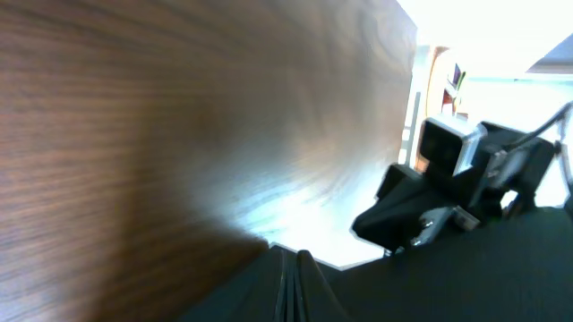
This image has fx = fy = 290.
**Question:** Is pixel 309,69 nearer to the point the photo was taken from than pixel 156,240? Return a boolean.
**Answer:** False

**Question:** What is the depth value of pixel 173,271? No need to be exact.
**Answer:** 0.22 meters.

**Question:** Does pixel 122,63 lie beyond 0.28 meters of the camera? Return a boolean.
**Answer:** False

**Question:** Camera-to-pixel 348,72 range? No need to be exact.
**Answer:** 0.43 meters.

**Question:** How far is pixel 156,240 to pixel 309,69? No need to be exact.
**Answer:** 0.24 meters.

**Question:** Is it pixel 327,295 or pixel 427,237 that's farther from the camera?
**Answer:** Pixel 427,237.

**Question:** Pixel 427,237 from pixel 173,271, distance? No need to be exact.
**Answer:** 0.21 meters.

**Question:** Please give distance of pixel 348,72 from pixel 327,295. No need to be exact.
**Answer:** 0.41 meters.

